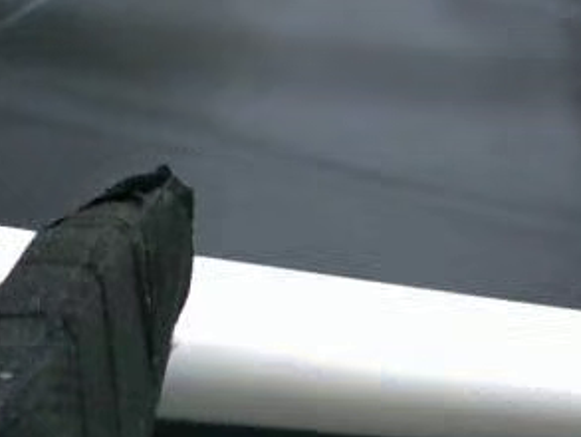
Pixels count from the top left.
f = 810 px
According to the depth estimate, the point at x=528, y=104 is 13.4 inches from the camera.
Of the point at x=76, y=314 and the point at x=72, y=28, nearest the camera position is the point at x=76, y=314.
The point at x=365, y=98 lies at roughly 13.0 inches from the camera.
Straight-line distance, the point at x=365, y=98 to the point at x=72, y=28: 5.3 inches.
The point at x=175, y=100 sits 12.4 inches from the camera.
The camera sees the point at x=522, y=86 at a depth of 13.9 inches.
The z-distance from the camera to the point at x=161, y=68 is 13.2 inches.
